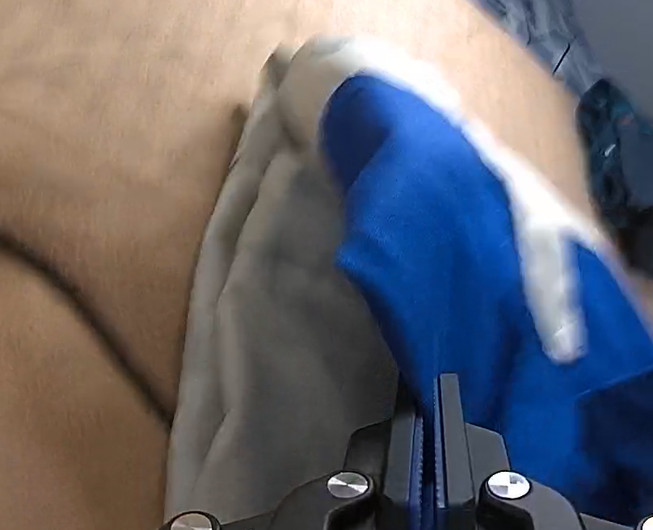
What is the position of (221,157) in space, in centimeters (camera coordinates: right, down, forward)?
(-5.0, -5.0, 22.7)

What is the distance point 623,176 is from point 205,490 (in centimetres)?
56.4

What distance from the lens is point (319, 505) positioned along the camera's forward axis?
74mm

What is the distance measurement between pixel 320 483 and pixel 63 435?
0.107m

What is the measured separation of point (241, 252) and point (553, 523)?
0.488ft

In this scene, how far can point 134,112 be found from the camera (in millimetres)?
197

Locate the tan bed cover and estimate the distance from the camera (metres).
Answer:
(17, 72), 0.164 metres

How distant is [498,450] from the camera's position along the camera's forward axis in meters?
0.087

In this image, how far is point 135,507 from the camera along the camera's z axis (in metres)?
0.146

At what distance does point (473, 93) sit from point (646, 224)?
28.4cm

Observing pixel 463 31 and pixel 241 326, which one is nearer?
pixel 241 326

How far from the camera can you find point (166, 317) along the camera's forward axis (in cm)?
18.1

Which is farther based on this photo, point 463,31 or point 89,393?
point 463,31

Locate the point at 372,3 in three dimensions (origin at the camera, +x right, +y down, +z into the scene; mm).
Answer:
(30, -215, 368)

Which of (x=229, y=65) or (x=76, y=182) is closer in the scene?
(x=76, y=182)

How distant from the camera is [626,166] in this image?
514 millimetres

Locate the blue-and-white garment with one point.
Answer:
[445,233]

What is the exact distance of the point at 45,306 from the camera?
0.151 meters

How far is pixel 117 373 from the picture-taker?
161mm
